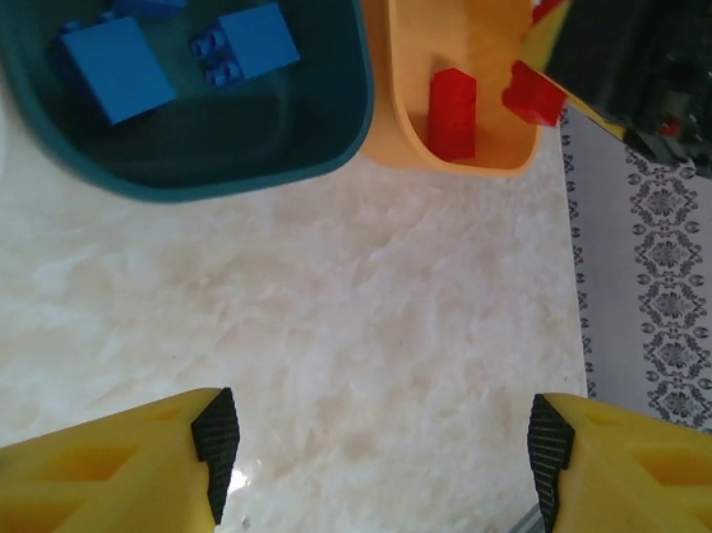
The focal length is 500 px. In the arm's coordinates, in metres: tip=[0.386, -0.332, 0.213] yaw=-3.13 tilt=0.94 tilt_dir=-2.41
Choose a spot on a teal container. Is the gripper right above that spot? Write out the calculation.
Teal container: at (311, 139)
Spot straight below the gripper: (82, 336)
Offset right in the picture ≈ 0.101 m
Offset up in the picture ≈ 0.106 m
Picture right, in the arm's axes = (cos(yaw), sin(yaw)) = (cos(-3.13), sin(-3.13)) = (-1.000, -0.012)
Picture up, in the arm's axes = (-sin(yaw), cos(yaw)) = (0.012, -1.000)
Move = offset right · picture right + offset up · picture up = 0.101 · (-1.000, -0.012) + 0.106 · (0.012, -1.000) = (-0.100, -0.107) m
Goal = tip + move = (0.386, -0.332) + (-0.100, -0.107) = (0.286, -0.439) m
Length of the move = √((-0.100)² + (-0.107)²) = 0.146 m
Lined up (within 0.02 m)? 0.146 ≥ 0.02, so no
